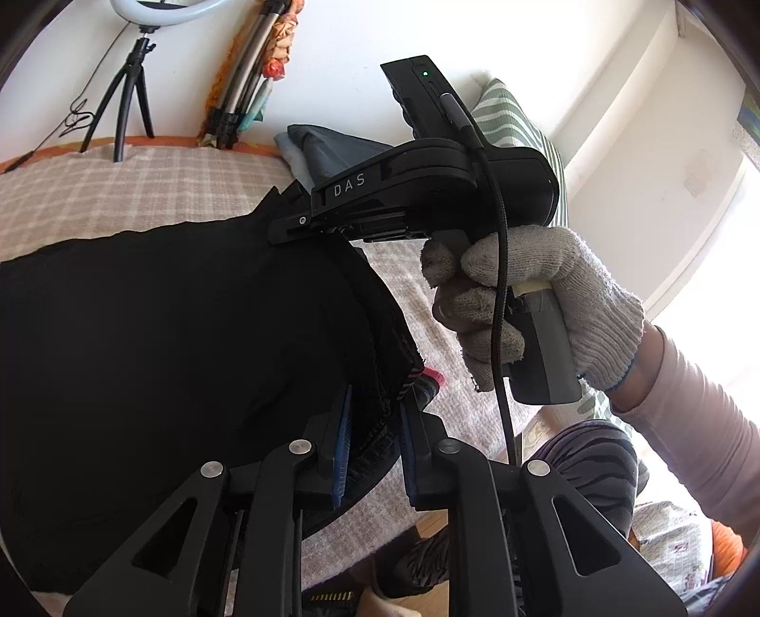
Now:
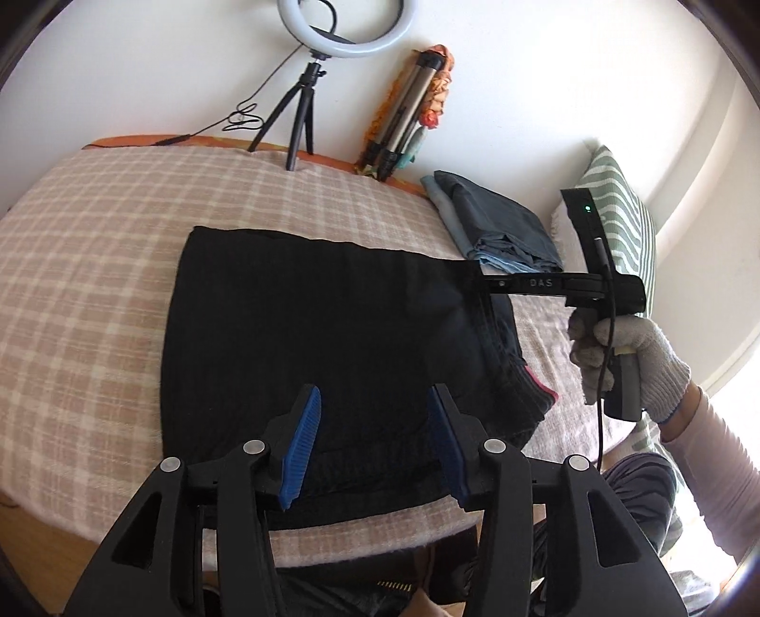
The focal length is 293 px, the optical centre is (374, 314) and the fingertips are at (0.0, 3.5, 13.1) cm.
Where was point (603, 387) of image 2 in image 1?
[505, 357]
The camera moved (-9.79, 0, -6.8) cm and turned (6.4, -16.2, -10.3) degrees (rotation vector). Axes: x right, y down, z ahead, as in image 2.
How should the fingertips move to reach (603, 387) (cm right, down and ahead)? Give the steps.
Match in image 1: (505, 357)
Lens distortion: too large to triangulate
Estimated depth ≈ 20.0 cm
Right of the camera ≈ 21.0 cm
Down from the camera ≈ 6.7 cm
Offset = (right, down, depth) − fingertips = (21.0, 6.7, 20.0) − (0.0, 3.5, 13.1) = (21.0, 3.2, 6.9) cm
Between the fingers? no
